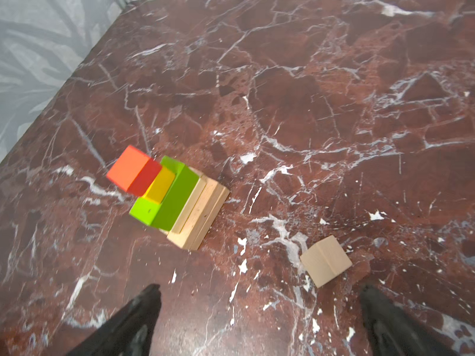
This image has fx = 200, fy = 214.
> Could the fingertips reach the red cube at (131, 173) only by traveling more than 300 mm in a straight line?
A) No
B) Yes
A
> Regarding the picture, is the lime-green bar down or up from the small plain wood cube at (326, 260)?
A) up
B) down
A
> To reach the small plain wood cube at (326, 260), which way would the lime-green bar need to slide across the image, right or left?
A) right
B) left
A
